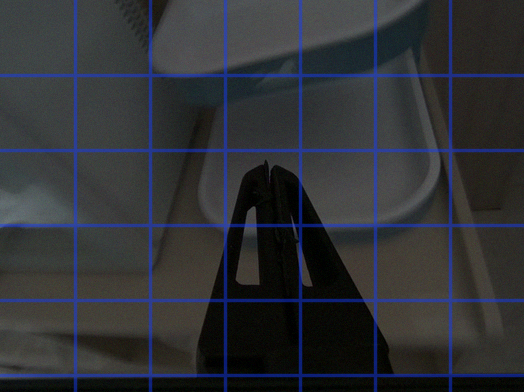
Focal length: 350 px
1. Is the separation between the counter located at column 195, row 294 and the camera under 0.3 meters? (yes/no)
no
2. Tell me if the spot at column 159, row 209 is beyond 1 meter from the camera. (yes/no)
no
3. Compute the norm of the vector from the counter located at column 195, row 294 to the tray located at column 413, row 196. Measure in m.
about 0.334 meters
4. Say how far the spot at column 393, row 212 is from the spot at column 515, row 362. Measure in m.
about 0.993 meters
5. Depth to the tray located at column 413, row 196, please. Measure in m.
about 0.449 meters
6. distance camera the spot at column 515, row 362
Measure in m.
about 1.087 meters
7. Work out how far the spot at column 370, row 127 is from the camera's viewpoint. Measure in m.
about 0.598 meters
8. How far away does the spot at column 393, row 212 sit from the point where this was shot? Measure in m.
about 0.443 meters
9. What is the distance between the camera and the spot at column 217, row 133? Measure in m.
about 0.650 meters
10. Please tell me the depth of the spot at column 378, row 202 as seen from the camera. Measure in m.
about 0.512 meters
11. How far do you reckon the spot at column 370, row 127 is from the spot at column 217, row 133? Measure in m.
about 0.268 meters
